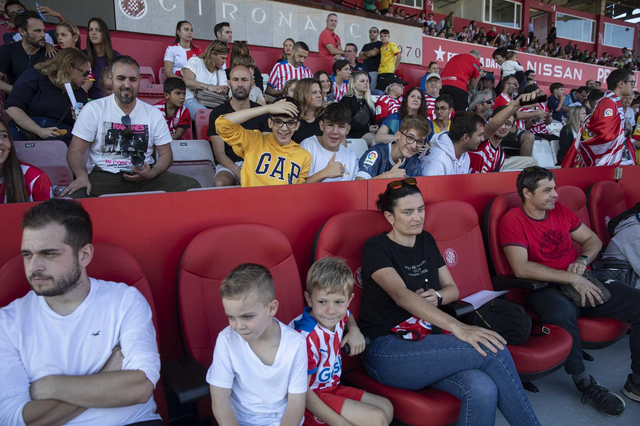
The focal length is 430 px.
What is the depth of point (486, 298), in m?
2.318
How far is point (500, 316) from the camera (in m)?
2.004
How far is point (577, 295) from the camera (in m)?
2.400
